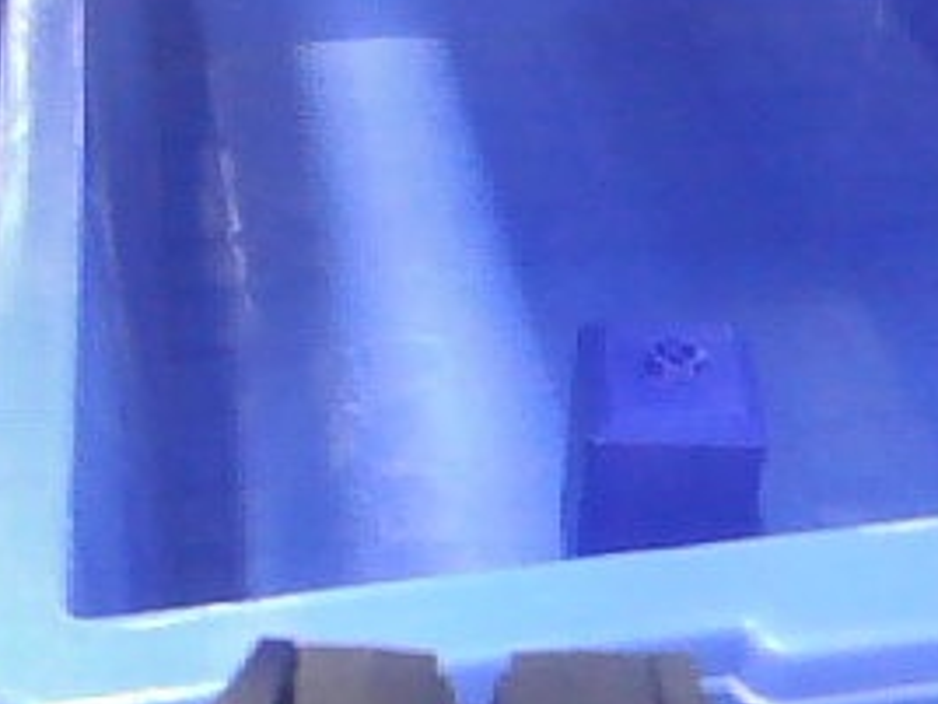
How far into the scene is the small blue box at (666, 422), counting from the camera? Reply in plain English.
Around 16.8 inches.

